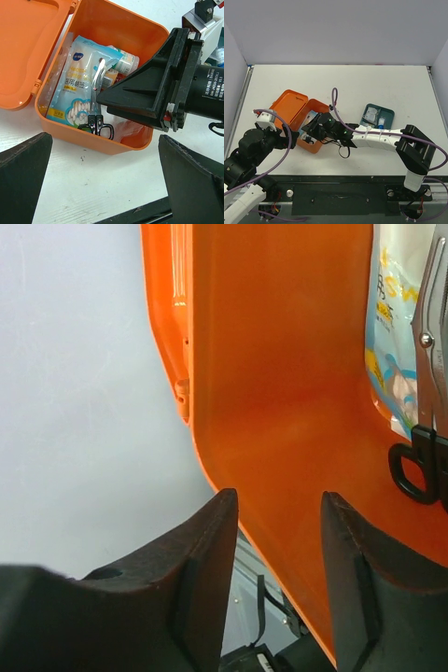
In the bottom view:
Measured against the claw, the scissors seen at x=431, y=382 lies right.
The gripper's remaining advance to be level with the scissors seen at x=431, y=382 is 1.8 in.
